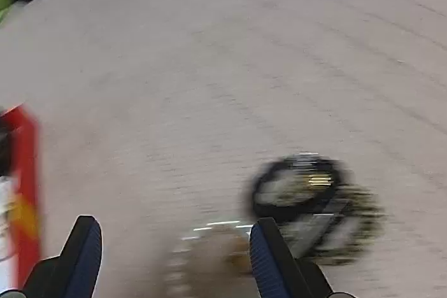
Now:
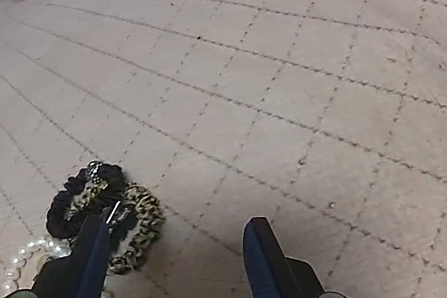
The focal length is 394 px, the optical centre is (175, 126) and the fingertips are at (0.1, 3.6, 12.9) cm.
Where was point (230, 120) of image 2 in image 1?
[432, 142]
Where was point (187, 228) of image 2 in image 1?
[401, 230]
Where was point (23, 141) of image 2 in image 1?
[187, 113]
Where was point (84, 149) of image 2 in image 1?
[281, 137]
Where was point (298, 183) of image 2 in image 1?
out of view
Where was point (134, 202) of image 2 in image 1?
[350, 199]
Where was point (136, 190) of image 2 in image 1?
[355, 188]
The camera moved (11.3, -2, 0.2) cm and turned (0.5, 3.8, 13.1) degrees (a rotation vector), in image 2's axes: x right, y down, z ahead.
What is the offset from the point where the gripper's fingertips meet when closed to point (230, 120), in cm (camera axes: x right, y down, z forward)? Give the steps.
Same point in image 1: (432, 142)
Lens distortion: too large to triangulate
Depth ≈ 21.1 cm
Right of the camera = (x − centre x) × depth / focal length = (230 − 175) × 21.1 / 394 = 2.9 cm
Down from the camera = (y − centre y) × depth / focal length = (120 − 126) × 21.1 / 394 = -0.3 cm
From the fingertips = (right, down, depth) − fingertips = (2.9, -0.3, 21.1) − (0.1, 3.6, 12.9) = (2.8, -3.9, 8.2) cm
Between the fingers? no
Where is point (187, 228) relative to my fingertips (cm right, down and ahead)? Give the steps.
Same point in image 1: (401, 230)
Lens distortion: too large to triangulate
Depth ≈ 18.9 cm
Right of the camera = (x − centre x) × depth / focal length = (187 − 175) × 18.9 / 394 = 0.6 cm
Down from the camera = (y − centre y) × depth / focal length = (228 − 126) × 18.9 / 394 = 4.9 cm
From the fingertips = (right, down, depth) − fingertips = (0.6, 4.9, 18.9) − (0.1, 3.6, 12.9) = (0.5, 1.3, 6.0) cm
Between the fingers? no
